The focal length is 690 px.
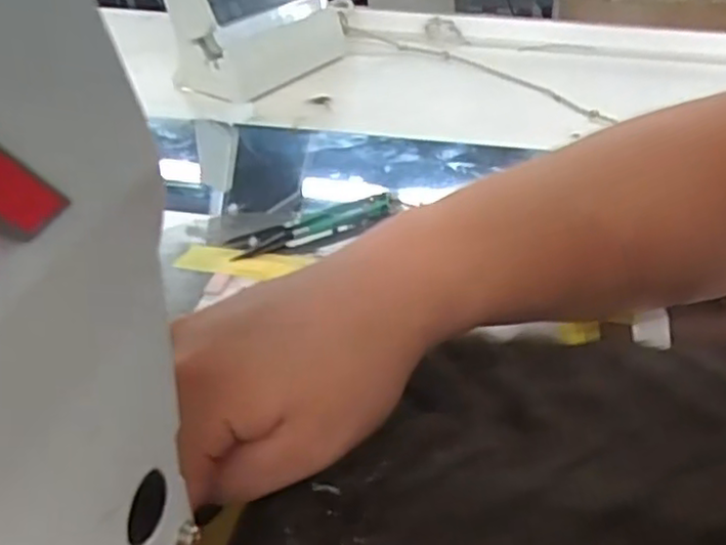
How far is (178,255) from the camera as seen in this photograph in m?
0.439

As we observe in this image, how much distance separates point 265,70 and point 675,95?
404 mm

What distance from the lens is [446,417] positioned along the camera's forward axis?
0.304m

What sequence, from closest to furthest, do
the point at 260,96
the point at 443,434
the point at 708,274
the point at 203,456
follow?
1. the point at 203,456
2. the point at 443,434
3. the point at 708,274
4. the point at 260,96

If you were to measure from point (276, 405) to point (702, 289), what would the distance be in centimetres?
23.5

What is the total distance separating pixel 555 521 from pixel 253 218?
0.284 m

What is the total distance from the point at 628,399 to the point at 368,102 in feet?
1.375

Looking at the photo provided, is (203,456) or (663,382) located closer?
(203,456)

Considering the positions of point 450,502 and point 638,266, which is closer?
point 450,502

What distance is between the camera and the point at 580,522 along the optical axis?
0.256 m

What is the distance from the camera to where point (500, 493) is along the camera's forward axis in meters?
0.271

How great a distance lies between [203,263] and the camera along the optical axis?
431 mm

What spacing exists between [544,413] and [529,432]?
1.4 centimetres

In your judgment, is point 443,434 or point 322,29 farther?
point 322,29

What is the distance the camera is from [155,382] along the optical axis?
164 millimetres

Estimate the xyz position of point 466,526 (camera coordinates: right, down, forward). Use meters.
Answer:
(0.040, 0.097, 0.257)

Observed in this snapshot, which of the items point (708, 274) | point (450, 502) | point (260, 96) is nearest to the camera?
point (450, 502)

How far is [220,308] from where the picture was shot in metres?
0.255

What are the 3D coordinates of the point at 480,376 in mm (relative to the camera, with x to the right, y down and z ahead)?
(56, 49, 322)

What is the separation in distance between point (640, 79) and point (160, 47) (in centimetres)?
49.3

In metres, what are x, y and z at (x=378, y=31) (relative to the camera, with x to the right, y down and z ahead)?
(0.020, -0.264, 0.777)

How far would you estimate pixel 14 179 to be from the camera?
0.108 metres

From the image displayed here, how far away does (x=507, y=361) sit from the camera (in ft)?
1.087
